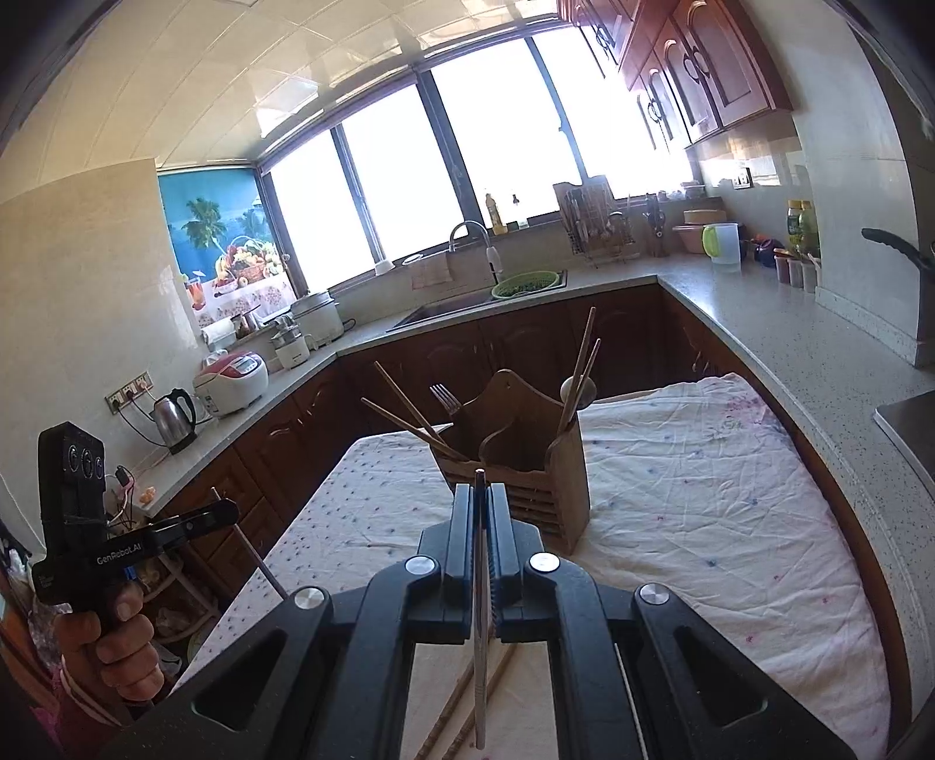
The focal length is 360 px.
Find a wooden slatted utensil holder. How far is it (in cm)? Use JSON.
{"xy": [504, 431], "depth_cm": 36.8}
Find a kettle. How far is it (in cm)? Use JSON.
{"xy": [176, 428], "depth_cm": 107.5}
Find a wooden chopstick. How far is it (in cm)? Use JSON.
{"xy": [443, 447], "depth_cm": 37.9}
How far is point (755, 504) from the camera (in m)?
0.30
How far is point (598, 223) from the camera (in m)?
1.38
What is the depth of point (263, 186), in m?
1.94
